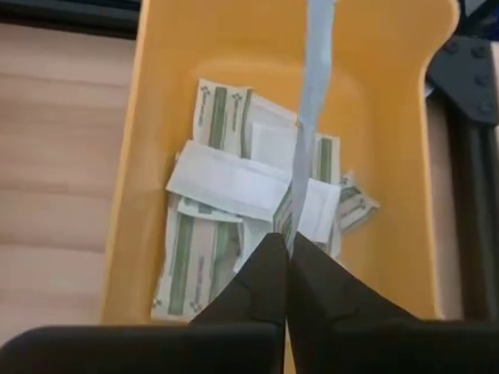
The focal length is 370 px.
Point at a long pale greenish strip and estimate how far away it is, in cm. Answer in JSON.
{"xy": [184, 235], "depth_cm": 19.3}
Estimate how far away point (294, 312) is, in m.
0.085
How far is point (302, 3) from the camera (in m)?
0.195
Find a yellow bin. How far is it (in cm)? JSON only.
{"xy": [222, 26], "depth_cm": 21.1}
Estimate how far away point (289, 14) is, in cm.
20.2
